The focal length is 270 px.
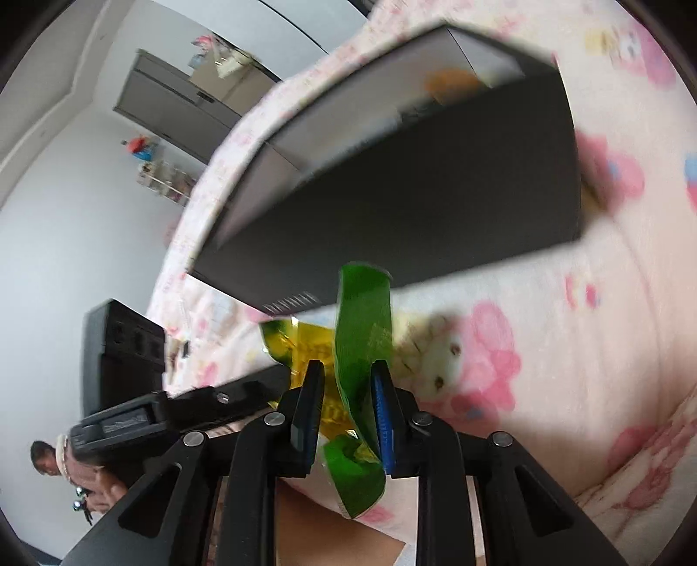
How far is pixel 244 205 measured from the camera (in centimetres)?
30.0

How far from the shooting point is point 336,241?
0.536 ft

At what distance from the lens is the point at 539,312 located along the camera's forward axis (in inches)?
4.90

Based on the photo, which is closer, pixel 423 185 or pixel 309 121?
pixel 423 185

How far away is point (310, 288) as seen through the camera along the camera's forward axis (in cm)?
22.1

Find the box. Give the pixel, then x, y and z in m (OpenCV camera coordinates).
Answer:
(414, 183), at (0.033, -0.054, 0.116)

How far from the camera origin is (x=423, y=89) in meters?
0.233

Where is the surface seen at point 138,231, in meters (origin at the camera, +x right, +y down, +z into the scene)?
(-1.875, -0.600, 1.862)

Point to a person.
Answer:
(43, 462)

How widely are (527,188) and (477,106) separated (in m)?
0.051

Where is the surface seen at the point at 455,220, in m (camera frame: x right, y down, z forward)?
(0.060, -0.041, 0.132)

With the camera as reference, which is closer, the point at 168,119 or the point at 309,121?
the point at 309,121

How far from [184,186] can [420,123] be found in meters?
2.854

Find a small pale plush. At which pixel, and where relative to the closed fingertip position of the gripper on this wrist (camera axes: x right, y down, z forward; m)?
(436, 362), offset (0.055, 0.003, 0.026)

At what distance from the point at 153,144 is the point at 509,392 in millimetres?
3284

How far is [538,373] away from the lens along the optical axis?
11.3 centimetres

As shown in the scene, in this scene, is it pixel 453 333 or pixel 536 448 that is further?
pixel 453 333

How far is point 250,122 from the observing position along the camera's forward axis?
93.1cm

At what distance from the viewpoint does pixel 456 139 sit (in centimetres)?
9.1

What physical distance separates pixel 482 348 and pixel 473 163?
0.101 m
